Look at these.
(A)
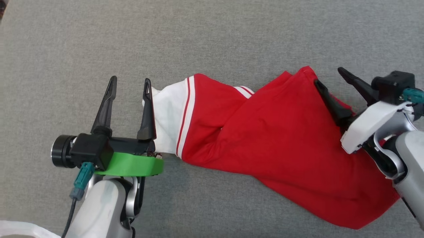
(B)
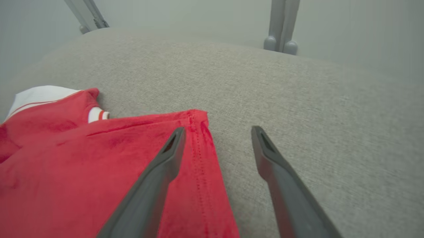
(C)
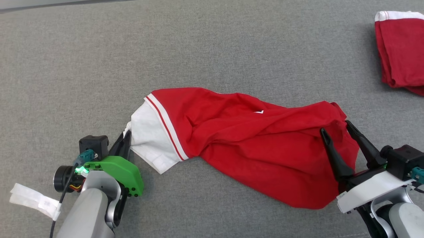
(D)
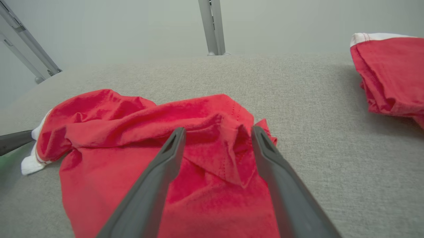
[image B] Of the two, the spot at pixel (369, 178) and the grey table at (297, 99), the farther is the grey table at (297, 99).
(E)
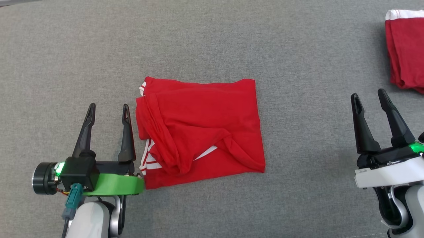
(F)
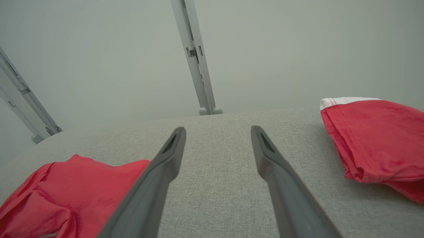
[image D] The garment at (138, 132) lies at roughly 6.3 in from the camera.
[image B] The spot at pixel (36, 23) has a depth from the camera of 30.2 in.
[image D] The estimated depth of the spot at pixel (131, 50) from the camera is 31.5 in.
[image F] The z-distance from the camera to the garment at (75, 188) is 8.7 in.
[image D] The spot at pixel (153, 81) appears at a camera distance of 13.0 in.
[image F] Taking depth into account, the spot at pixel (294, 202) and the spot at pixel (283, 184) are 0.3 in apart.
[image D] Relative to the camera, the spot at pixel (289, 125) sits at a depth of 7.8 in.
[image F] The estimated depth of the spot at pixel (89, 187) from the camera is 8.7 in.
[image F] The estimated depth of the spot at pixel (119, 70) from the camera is 29.6 in.
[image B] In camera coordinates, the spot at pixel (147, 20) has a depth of 31.2 in.
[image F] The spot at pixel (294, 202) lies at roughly 2.4 in from the camera.
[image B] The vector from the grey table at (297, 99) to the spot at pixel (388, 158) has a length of 3.7 in.
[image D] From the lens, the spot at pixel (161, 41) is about 28.6 in away.
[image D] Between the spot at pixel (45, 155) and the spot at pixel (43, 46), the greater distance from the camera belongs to the spot at pixel (43, 46).
